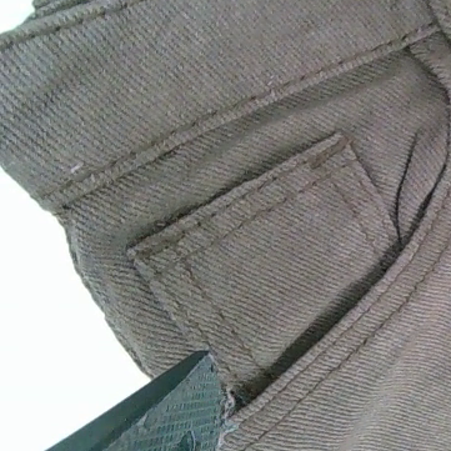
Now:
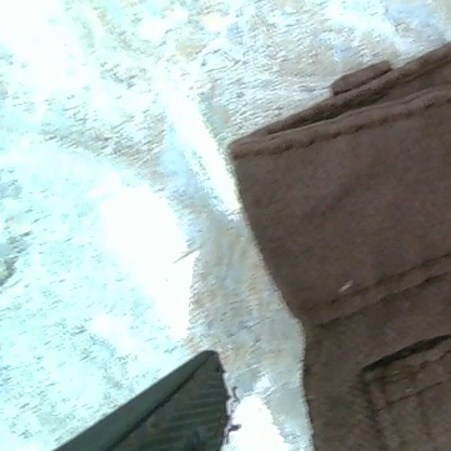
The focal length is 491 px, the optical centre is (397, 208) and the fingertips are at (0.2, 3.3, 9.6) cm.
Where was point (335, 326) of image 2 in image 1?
[78, 206]
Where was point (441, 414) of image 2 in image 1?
[211, 274]
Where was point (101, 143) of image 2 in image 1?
out of view
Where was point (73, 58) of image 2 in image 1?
out of view
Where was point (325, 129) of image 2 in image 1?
[19, 32]
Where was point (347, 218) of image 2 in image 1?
[64, 109]
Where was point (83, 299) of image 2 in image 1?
out of view
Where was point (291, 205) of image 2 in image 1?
[2, 102]
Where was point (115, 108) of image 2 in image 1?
out of view
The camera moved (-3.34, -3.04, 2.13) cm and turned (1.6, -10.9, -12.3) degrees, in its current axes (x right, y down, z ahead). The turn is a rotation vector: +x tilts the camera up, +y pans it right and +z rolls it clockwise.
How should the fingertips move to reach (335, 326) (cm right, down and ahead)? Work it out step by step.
Match in image 1: (78, 206)
Lens distortion: small
With the camera's turn undone = (78, 206) rotated by (-1.6, 10.9, 12.3) degrees = (203, 167)
Parallax in y = 167 - 326 = -159 px
Pixels from centre = 167 - 208 = -41 px
Depth = (focal length * move down - pixels from centre * move ahead) / parallax = (491 * (-3.04) - (-41) * 2.13) / (-159) = (-1492.64 - (-87.33)) / (-159) = -1405.31 / (-159) = 8.8 cm
Right of the camera = (x - centre x) * depth / focal length = (335 - 397) * 8.8 / 491 = -1.1 cm
Down from the camera = (y - centre y) * depth / focal length = (326 - 208) * 8.8 / 491 = 2.1 cm
Offset = (right, down, depth) - fingertips = (-1.1, 2.1, 8.8) - (0.2, 3.3, 9.6) = (-1.3, -1.2, -0.8) cm
Between the fingers? maybe
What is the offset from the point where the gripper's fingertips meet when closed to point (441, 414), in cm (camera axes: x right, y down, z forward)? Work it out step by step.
Match in image 1: (211, 274)
Lens distortion: small
With the camera's turn undone = (211, 274) rotated by (-1.6, 10.9, 12.3) degrees = (300, 255)
Parallax in y = 255 - 414 = -159 px
Pixels from centre = 255 - 208 = 47 px
Depth = (focal length * move down - pixels from centre * move ahead) / parallax = (491 * (-3.04) - 47 * 2.13) / (-159) = (-1492.64 - 100.11) / (-159) = -1592.75 / (-159) = 10.0 cm
Right of the camera = (x - centre x) * depth / focal length = (441 - 397) * 10.0 / 491 = 0.9 cm
Down from the camera = (y - centre y) * depth / focal length = (414 - 208) * 10.0 / 491 = 4.2 cm
Offset = (right, down, depth) - fingertips = (0.9, 4.2, 10.0) - (0.2, 3.3, 9.6) = (0.7, 0.9, 0.4) cm
Between the fingers? maybe
